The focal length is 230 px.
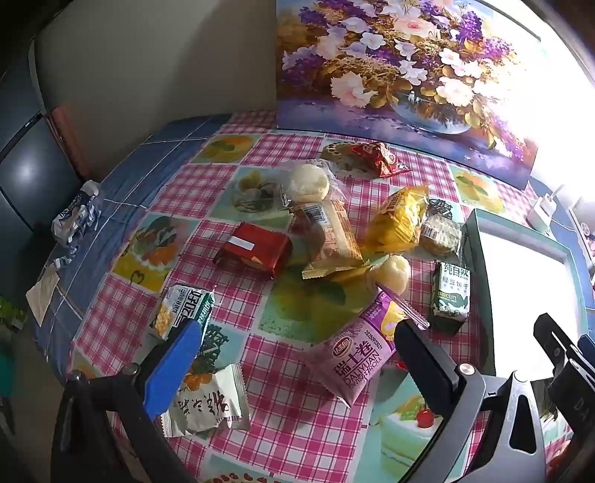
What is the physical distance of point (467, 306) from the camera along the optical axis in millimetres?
177

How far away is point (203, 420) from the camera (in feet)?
0.489

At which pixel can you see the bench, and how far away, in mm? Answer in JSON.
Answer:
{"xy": [283, 416], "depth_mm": 163}

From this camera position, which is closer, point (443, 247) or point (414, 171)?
point (443, 247)

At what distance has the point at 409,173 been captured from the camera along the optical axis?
33.0 cm

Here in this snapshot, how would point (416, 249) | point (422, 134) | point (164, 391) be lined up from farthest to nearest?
point (422, 134), point (416, 249), point (164, 391)

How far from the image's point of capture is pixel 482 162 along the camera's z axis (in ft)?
1.068

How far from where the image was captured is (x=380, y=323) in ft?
0.553

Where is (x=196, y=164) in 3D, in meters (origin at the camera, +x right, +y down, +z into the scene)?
(-0.193, -0.175, 0.384)

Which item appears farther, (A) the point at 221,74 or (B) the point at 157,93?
(B) the point at 157,93

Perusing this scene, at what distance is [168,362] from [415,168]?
418mm

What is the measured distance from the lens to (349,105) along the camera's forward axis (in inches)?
14.19

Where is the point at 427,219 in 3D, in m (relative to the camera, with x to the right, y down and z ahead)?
(0.164, -0.046, 0.250)

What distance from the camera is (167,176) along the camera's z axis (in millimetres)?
374

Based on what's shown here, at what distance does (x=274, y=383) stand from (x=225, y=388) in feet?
0.147

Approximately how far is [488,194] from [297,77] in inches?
16.94

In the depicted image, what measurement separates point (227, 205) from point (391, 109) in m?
0.346

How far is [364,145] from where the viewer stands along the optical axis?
12.08 inches
